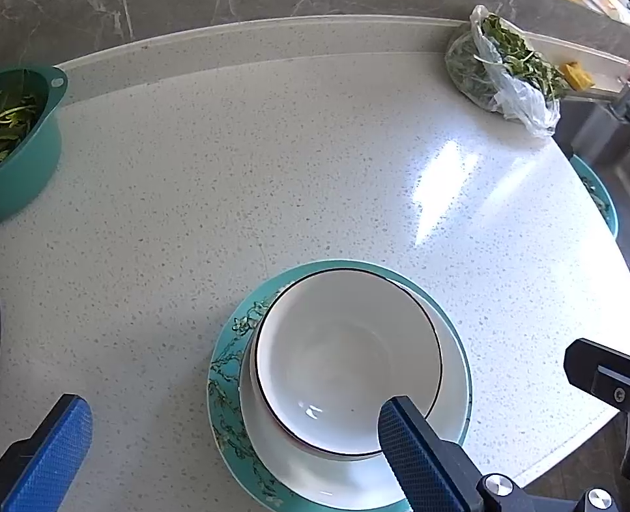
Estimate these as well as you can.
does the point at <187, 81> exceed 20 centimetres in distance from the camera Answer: yes
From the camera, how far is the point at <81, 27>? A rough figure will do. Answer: 32 centimetres
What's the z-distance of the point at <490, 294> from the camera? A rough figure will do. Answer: 39 centimetres
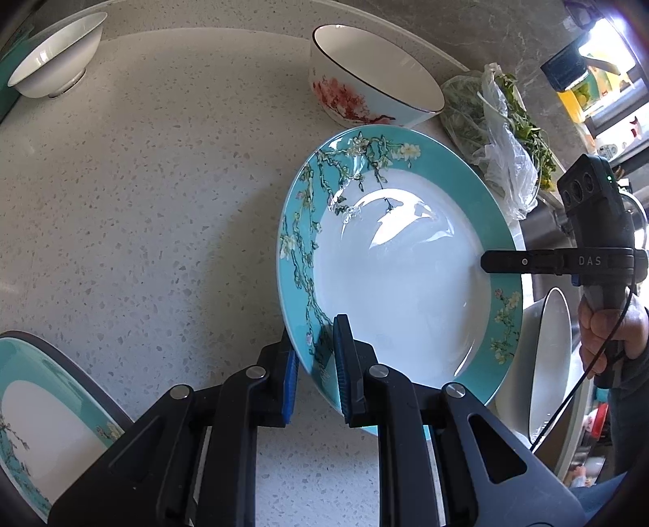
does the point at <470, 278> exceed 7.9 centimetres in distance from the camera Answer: yes
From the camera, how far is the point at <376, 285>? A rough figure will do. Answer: 16 centimetres
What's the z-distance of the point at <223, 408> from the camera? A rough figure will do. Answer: 6 centimetres
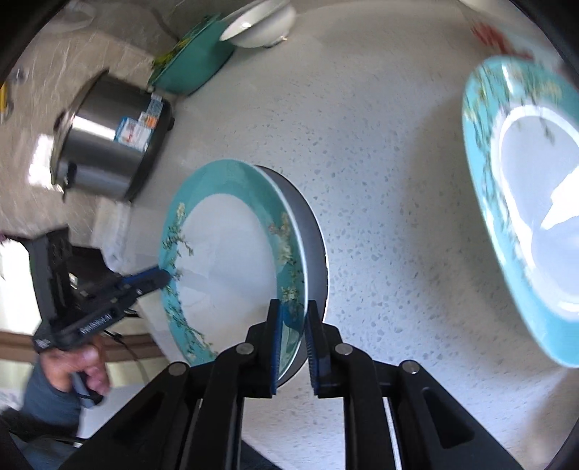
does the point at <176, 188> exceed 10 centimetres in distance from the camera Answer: yes
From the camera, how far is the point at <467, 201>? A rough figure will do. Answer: 10 centimetres
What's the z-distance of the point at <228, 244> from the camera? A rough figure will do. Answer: 19 centimetres
